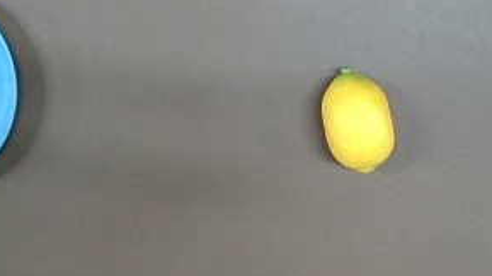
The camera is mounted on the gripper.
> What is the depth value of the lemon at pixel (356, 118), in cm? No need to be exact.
54 centimeters.
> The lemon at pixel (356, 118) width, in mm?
59 millimeters.
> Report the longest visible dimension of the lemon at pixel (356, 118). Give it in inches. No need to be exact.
4 inches.
